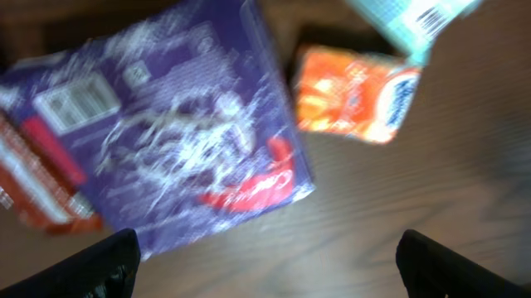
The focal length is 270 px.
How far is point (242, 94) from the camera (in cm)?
13.2
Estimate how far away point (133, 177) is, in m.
0.140
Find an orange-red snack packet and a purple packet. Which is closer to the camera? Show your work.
Orange-red snack packet: at (357, 87), depth ≈ 16.5 cm
Purple packet: at (152, 108), depth ≈ 12.8 cm
Compare the depths: 12.8 < 16.5
Answer: purple packet
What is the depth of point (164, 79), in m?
0.124
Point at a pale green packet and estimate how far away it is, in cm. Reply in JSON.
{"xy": [410, 21], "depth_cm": 15.8}
